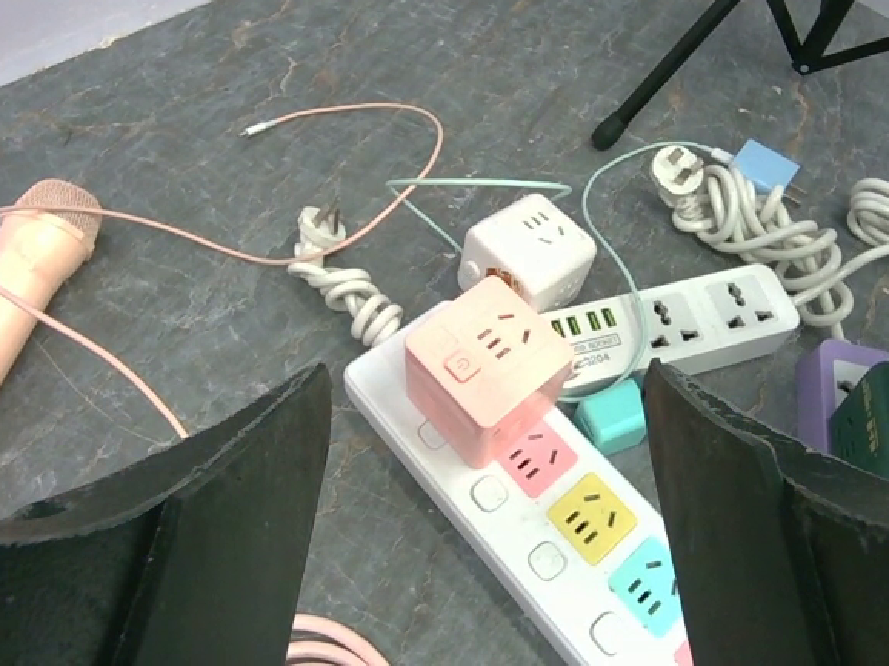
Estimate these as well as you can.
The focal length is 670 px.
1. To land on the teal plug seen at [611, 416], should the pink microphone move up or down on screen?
down
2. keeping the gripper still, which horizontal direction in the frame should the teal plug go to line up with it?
left
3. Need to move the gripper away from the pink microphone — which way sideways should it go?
right
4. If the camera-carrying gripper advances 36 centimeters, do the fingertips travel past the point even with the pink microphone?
yes
